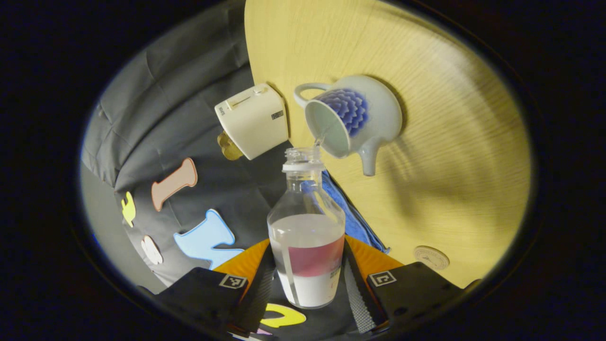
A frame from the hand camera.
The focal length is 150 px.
1. I'd like the distance from the camera to the spot at [294, 195].
Roughly 107 mm.
2. What's the z-distance of the spot at [384, 212] from the camera?
It's roughly 282 mm from the lens.
3. Which one's nearer, the spot at [241, 259] or the spot at [222, 221]?
The spot at [241, 259] is closest.
4. Depth to the spot at [243, 185], please.
That's 519 mm.
5. How much distance separates the camera from the spot at [220, 190]?
Depth: 506 mm.
6. How much distance separates the camera from the spot at [222, 216]?
It's 490 mm away.
